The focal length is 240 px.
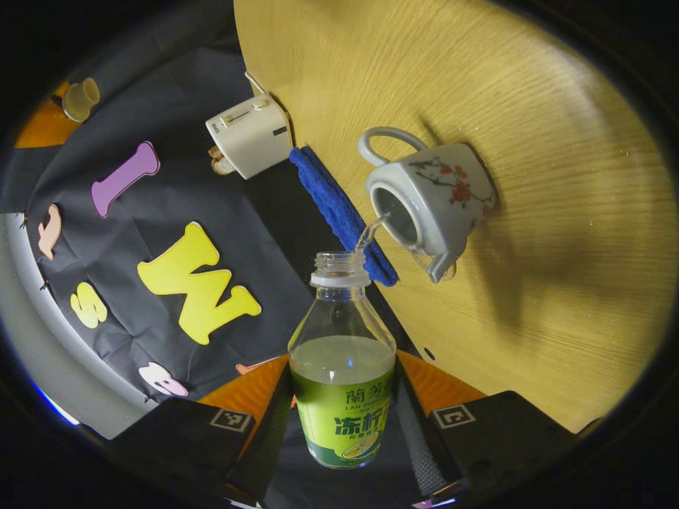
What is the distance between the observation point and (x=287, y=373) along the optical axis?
4.24 inches

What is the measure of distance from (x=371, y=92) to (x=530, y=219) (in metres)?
0.15

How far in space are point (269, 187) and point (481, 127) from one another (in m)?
0.58

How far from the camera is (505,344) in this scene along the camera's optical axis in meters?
0.18

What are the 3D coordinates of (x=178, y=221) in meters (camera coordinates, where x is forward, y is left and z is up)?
(0.541, 0.458, 0.111)

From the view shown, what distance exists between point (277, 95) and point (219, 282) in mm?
543

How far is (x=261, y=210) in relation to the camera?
22.93 inches

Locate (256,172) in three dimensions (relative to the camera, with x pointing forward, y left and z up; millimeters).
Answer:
(511, 201, 229)

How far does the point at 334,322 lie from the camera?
104 millimetres

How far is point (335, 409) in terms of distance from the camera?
0.09m

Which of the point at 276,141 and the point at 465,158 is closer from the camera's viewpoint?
the point at 465,158

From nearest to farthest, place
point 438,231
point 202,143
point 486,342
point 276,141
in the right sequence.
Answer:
point 438,231 < point 486,342 < point 276,141 < point 202,143

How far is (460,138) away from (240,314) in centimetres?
66.5

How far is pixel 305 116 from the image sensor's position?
29.1cm

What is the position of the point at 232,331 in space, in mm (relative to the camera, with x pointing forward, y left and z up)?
(610, 322, -261)

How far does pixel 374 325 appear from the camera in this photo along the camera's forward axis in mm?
108

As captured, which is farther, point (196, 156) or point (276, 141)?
point (196, 156)

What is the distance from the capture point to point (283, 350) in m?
0.64

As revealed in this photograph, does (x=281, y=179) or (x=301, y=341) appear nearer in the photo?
(x=301, y=341)

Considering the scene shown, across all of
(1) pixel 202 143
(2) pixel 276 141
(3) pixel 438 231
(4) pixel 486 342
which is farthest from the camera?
(1) pixel 202 143

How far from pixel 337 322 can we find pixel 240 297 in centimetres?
57.2

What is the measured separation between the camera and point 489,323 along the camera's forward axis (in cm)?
19.5

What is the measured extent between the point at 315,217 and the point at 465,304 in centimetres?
47.0
